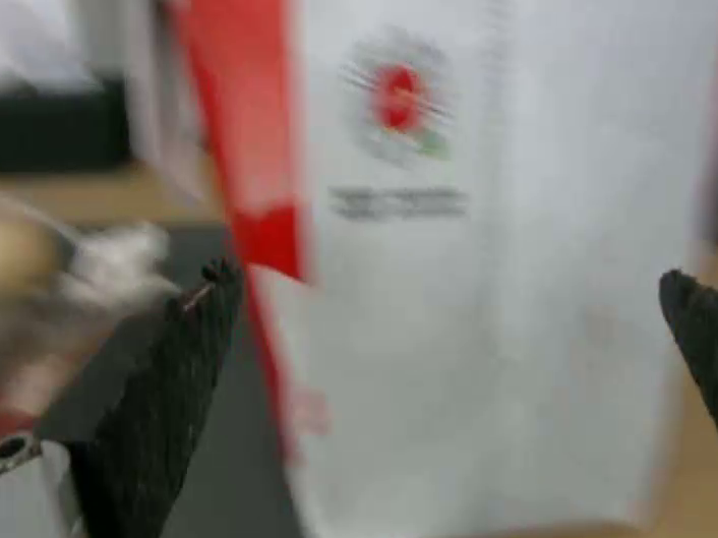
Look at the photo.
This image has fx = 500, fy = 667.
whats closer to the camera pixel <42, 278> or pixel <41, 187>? pixel <42, 278>
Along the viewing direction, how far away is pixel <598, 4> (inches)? 7.9 in
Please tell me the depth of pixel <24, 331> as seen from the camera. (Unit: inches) 18.8 in
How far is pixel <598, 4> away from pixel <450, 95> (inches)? 2.7 in
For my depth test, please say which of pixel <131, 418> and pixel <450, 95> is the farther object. pixel <450, 95>
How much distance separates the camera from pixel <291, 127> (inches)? 8.9 in
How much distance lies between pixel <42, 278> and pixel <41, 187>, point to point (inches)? 10.1 in
